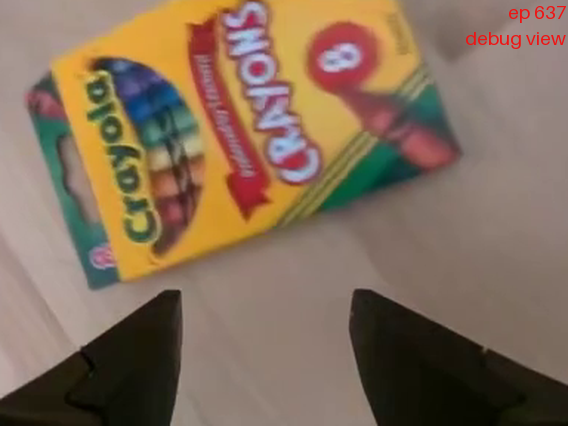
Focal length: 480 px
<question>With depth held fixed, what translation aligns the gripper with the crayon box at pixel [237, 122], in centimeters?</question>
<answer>left: 0.8, up: 3.8</answer>
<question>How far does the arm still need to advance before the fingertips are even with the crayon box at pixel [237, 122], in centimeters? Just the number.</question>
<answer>3.5</answer>
